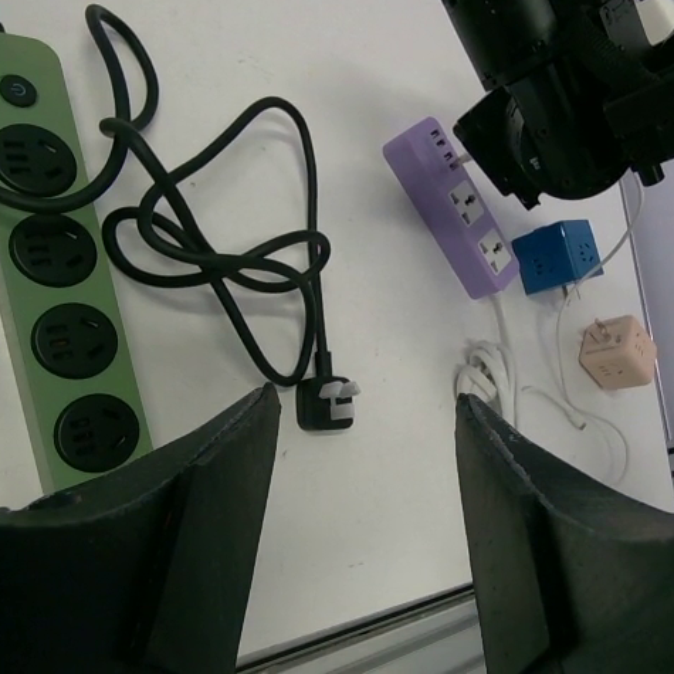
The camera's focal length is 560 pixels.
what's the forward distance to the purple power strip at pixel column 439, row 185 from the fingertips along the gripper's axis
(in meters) About 0.309 meters.
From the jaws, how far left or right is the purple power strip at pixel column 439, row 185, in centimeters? For the purple power strip at pixel column 439, row 185: 4.4 centimeters to the right.
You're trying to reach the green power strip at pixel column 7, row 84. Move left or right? The green power strip at pixel column 7, row 84? left.
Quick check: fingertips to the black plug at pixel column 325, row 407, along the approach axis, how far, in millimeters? 112 millimeters ahead.
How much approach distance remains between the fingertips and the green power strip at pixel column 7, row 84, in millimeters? Close to 177 millimeters.
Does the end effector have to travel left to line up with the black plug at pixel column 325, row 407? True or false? true
